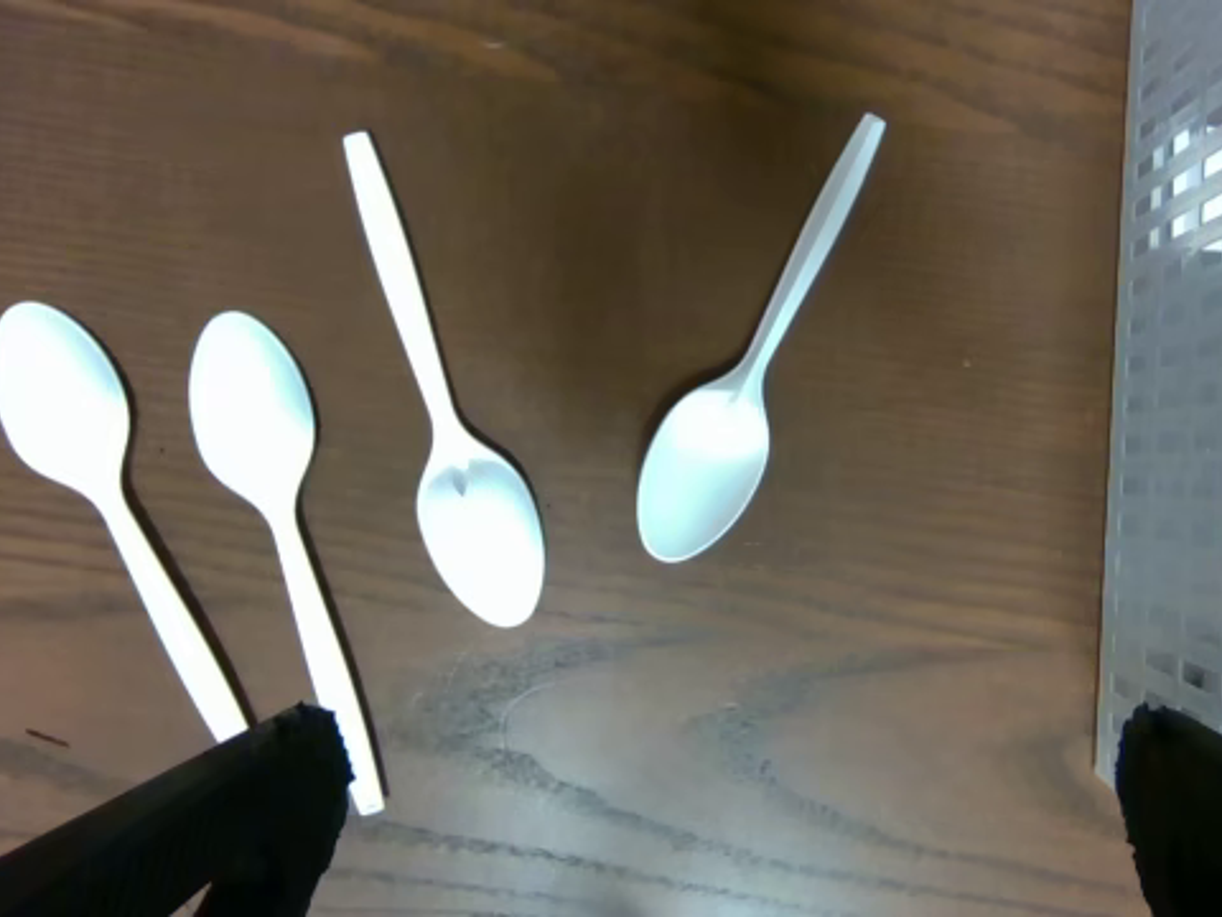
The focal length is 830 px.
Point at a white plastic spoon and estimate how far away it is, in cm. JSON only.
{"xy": [477, 508], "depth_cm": 27.3}
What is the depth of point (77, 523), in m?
0.264
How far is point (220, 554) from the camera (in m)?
0.268
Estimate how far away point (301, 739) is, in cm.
8.7
